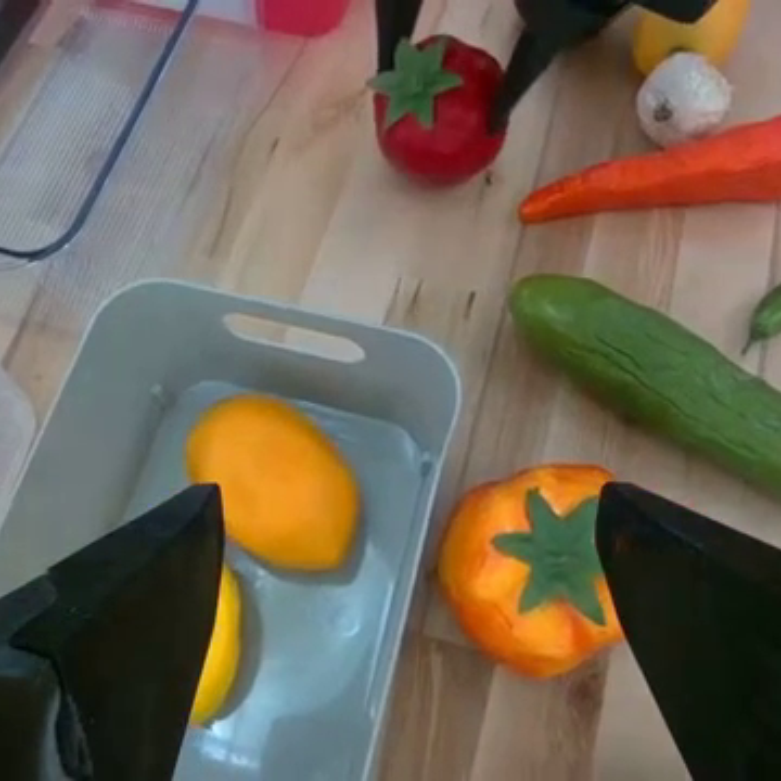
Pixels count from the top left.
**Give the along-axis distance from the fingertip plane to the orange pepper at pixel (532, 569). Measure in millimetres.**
About 110 millimetres, forward only.

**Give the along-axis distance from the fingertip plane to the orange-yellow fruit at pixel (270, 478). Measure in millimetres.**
About 137 millimetres, forward only.

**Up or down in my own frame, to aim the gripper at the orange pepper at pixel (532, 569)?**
To aim directly at the orange pepper at pixel (532, 569), the end effector must shift, in its own frame, down.

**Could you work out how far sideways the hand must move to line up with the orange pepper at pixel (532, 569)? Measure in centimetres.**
5.4 centimetres right to line up with the orange pepper at pixel (532, 569).

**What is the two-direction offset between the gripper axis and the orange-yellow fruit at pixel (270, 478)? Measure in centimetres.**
The sideways and vertical offset from the gripper's axis to the orange-yellow fruit at pixel (270, 478) is 3.8 centimetres left and 6.1 centimetres down.

